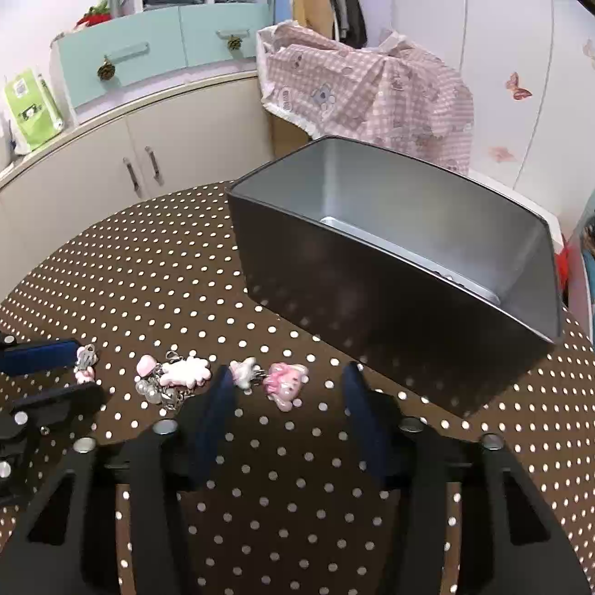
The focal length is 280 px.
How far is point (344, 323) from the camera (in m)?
0.12
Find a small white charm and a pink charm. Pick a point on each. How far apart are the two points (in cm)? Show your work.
Small white charm: pixel (245, 371), depth ~ 12.9 cm
Pink charm: pixel (284, 385), depth ~ 12.2 cm
Offset in the image plane ~ 1.9 cm
Depth offset = 12.9 - 12.2 = 0.7 cm
Straight-line distance = sqrt(offset in the image plane**2 + depth offset**2) = sqrt(1.9**2 + 0.7**2) = 2.0 cm
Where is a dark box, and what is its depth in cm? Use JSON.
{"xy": [382, 298], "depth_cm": 9.6}
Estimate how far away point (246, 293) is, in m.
0.17
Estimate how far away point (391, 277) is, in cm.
8.7
